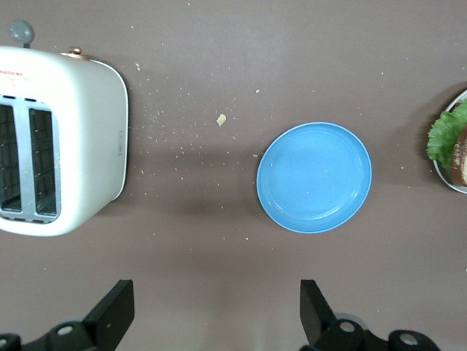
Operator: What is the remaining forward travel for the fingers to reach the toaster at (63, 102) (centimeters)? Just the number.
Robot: 15.6
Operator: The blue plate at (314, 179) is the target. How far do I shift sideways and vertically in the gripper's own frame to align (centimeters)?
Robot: right 14.9, up 3.1
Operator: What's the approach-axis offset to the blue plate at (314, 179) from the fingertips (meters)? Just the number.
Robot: 0.342
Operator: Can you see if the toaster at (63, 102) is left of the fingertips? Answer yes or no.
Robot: Yes
